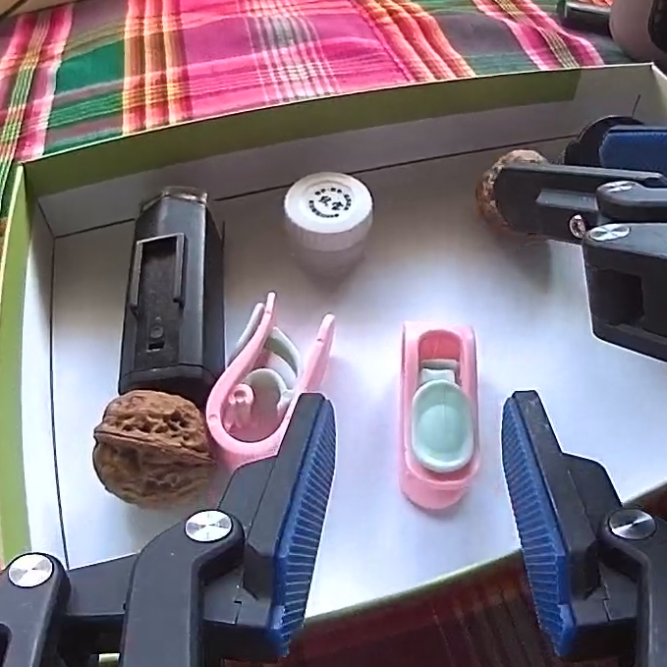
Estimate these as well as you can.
Rotate the picture so its left edge becomes the top. Is the white cap at pixel (325, 205) now below or above the pink clip at pixel (434, 348)?
(a) below (b) above

(b)

If the pink clip at pixel (434, 348) should be pushed toward the white cap at pixel (325, 205), do the fingers go on its left or right side in the camera image?
(a) left (b) right

(b)

